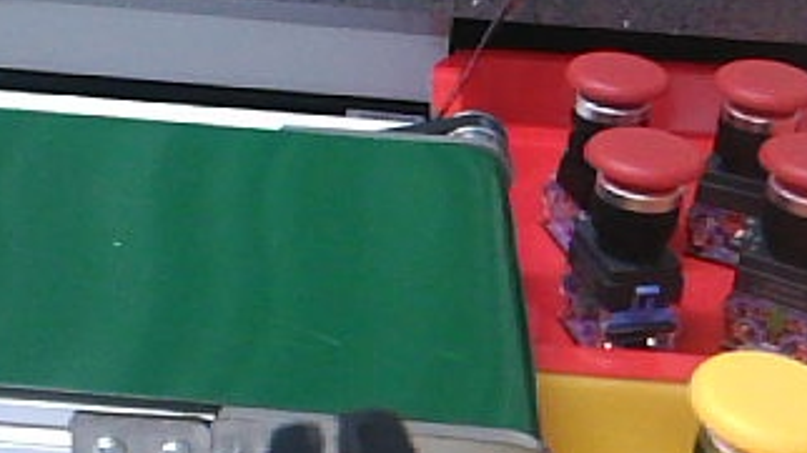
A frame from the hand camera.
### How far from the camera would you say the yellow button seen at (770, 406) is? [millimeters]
289 mm

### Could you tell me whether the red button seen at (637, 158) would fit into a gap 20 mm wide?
no

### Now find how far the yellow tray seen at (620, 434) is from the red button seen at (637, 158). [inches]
3.4 in

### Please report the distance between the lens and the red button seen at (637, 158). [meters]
0.397 m

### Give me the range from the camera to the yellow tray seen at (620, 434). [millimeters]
375 mm

